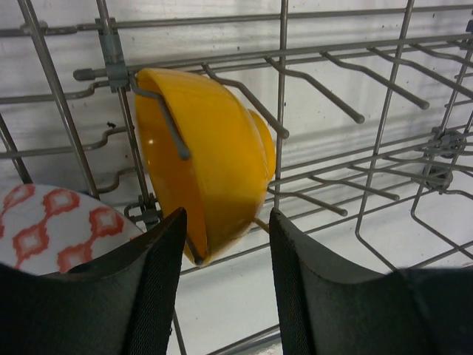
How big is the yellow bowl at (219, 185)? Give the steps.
Real size ≈ 9.0 cm
Opposite edges: (186, 72), (234, 241)
Size in the image = √((234 − 186)² + (241 − 72)²) = 176 px
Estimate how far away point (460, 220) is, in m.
0.498
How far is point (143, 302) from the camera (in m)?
0.081
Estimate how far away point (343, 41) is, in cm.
24.5
